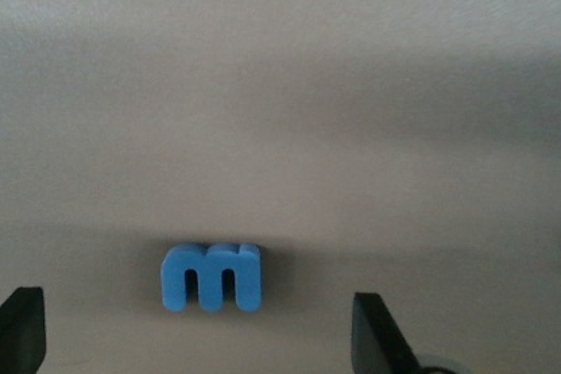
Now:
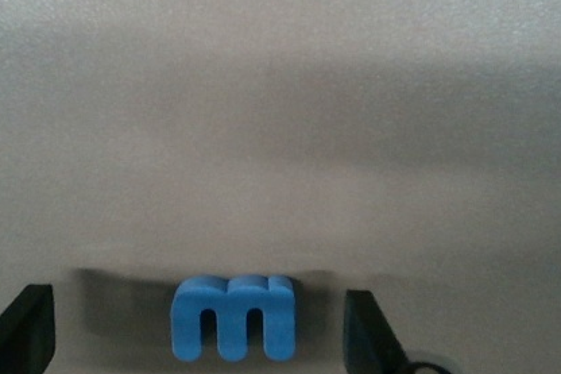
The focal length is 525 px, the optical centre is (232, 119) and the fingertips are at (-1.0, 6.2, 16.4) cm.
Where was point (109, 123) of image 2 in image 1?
[106, 113]
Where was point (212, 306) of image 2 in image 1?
[193, 267]
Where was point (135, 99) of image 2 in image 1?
[128, 91]
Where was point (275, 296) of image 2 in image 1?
[244, 259]
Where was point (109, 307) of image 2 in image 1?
[107, 264]
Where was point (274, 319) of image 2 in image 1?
[243, 278]
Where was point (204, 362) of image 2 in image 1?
[189, 311]
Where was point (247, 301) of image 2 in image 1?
[221, 263]
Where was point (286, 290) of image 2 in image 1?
[253, 255]
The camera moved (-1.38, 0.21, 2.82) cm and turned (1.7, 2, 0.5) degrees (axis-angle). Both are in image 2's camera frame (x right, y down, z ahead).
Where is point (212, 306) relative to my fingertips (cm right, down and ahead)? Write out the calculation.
In image 1: (193, 267)
Lens distortion: small
Corrected for the turn = (193, 267) rotated by (-1.7, -2, -0.5) degrees = (175, 285)
Disparity in x = 175 - 212 = -37 px
Pixels from centre = 175 - 232 = -57 px
Depth = (focal length · move right - pixels from centre · move ahead) / disparity = (525 · (-1.38) - (-57) · 2.82) / (-37) = (-724.5 - (-160.74)) / (-37) = -563.76 / (-37) = 15.2 cm
Right of the camera = (x - centre x) · depth / focal length = (212 - 232) · 15.2 / 525 = -0.6 cm
Down from the camera = (y - centre y) · depth / focal length = (306 - 119) · 15.2 / 525 = 5.4 cm
From the fingertips = (right, down, depth) - fingertips = (-0.6, 5.4, 15.2) - (-1.0, 6.2, 16.4) = (0.4, -0.8, -1.2) cm
Between the fingers? yes
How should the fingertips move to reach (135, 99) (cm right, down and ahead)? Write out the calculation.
In image 1: (128, 91)
Lens distortion: small
Corrected for the turn = (128, 91) rotated by (-1.7, -2, -0.5) degrees = (109, 107)
Disparity in x = 109 - 135 = -26 px
Pixels from centre = 109 - 232 = -123 px
Depth = (focal length · move right - pixels from centre · move ahead) / disparity = (525 · (-1.38) - (-123) · 2.82) / (-26) = (-724.5 - (-346.86)) / (-26) = -377.64 / (-26) = 14.5 cm
Right of the camera = (x - centre x) · depth / focal length = (135 - 232) · 14.5 / 525 = -2.7 cm
Down from the camera = (y - centre y) · depth / focal length = (99 - 119) · 14.5 / 525 = -0.6 cm
From the fingertips = (right, down, depth) - fingertips = (-2.7, -0.6, 14.5) - (-1.0, 6.2, 16.4) = (-1.7, -6.8, -1.9) cm
Between the fingers? no
